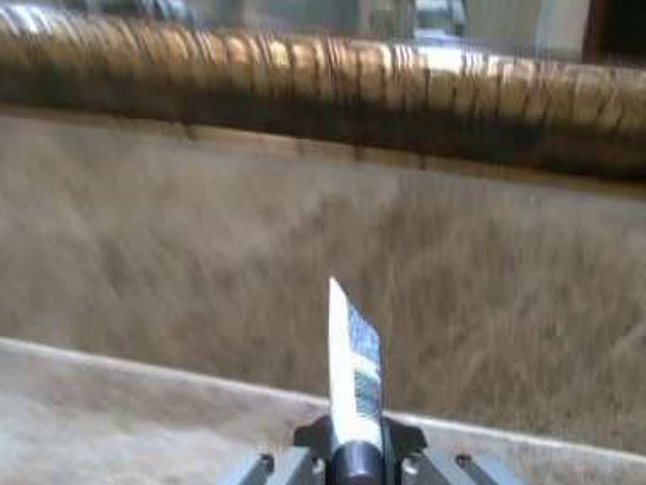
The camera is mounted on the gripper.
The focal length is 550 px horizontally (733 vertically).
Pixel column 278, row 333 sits 37.1 cm from the camera.
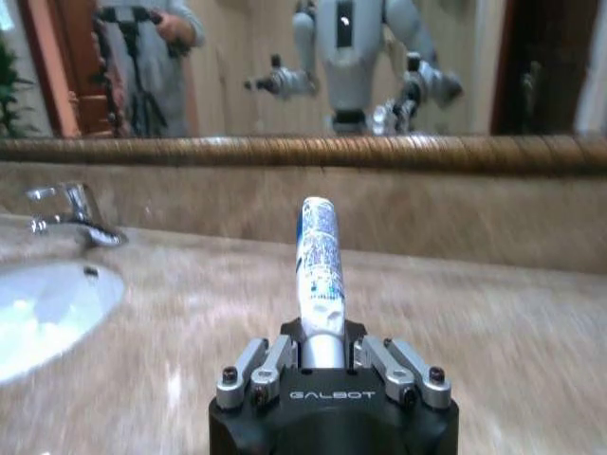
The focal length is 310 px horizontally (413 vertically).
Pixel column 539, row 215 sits 51.4 cm from the camera.
